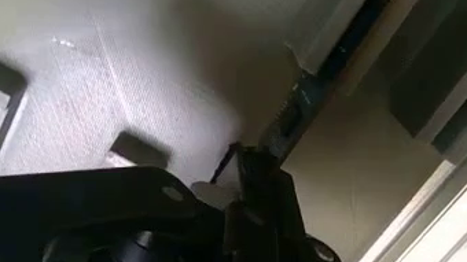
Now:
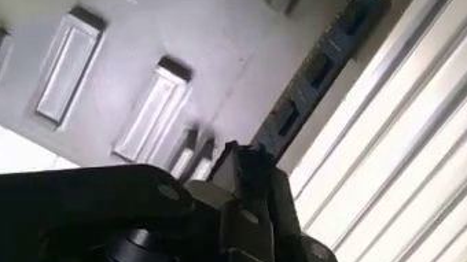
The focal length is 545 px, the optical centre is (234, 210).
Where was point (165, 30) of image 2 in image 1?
[123, 91]
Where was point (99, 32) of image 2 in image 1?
[12, 96]
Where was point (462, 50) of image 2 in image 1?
out of view
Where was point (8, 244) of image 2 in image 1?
on the gripper
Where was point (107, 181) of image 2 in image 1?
on the gripper
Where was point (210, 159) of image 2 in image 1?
out of view
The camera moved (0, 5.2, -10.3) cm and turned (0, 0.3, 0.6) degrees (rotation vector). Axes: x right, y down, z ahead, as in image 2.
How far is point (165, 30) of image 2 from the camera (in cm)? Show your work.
Same point in image 1: (123, 91)
Lens distortion: small
Without the rotation = (123, 91) rotated by (0, -0.3, -0.6) degrees = (119, 92)
Disparity in y = 92 − 30 = 62 px
Pixels from centre = 92 − 210 = -118 px
Depth = (focal length × move down − pixels from centre × move ahead) / disparity = (545 × 5.2 − (-118) × (-10.3)) / 62 = (2834 − 1215.4) / 62 = 1618.6 / 62 = 26.1 cm
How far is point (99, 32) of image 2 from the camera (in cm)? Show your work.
Same point in image 1: (12, 96)
Lens distortion: small
Without the rotation = (12, 96) rotated by (0, -0.3, -0.6) degrees = (7, 98)
Disparity in x = 7 − 99 = -92 px
Pixels from centre = 7 − 234 = -227 px
Depth = (focal length × move right − pixels from centre × move ahead) / disparity = (545 × 0 − (-227) × (-10.3)) / (-92) = (0 − 2338.1) / (-92) = -2338.1 / (-92) = 25.4 cm
